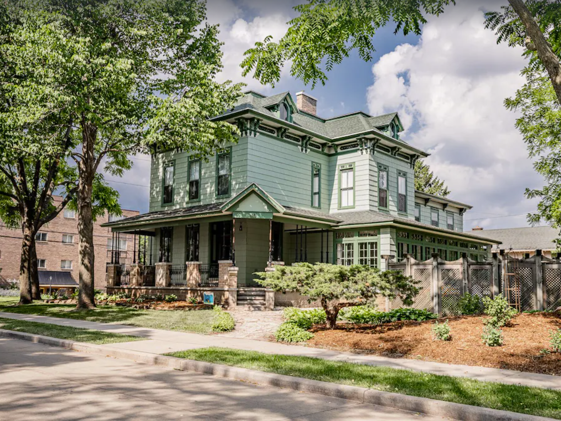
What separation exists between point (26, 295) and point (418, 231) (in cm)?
1977

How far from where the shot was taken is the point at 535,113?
1053 inches

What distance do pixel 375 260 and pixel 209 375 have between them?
15.9 meters

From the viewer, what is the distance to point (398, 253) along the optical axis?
24573 mm

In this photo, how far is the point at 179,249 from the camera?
88.7ft

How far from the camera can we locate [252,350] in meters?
10.8

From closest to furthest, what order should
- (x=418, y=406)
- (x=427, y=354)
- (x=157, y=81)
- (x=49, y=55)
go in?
(x=418, y=406)
(x=427, y=354)
(x=49, y=55)
(x=157, y=81)

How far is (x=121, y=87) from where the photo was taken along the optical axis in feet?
64.9

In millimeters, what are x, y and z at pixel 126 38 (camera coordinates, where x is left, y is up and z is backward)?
(6449, 7192, -22076)

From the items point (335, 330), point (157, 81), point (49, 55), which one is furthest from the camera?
point (157, 81)

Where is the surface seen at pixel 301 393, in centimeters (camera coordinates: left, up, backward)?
(-31, -263, -754)

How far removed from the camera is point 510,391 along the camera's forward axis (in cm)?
694

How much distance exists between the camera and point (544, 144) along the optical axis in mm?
26753

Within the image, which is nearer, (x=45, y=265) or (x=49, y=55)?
(x=49, y=55)

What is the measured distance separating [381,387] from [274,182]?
1812 centimetres

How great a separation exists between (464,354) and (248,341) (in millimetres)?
4939

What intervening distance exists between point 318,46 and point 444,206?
2890 centimetres

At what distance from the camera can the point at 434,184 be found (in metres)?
55.9

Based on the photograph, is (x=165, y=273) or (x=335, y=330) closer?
(x=335, y=330)

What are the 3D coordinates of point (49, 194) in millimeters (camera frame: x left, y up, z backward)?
(12214, 831, -27887)

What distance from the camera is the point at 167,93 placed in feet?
74.2

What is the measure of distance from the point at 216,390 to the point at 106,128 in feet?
52.8
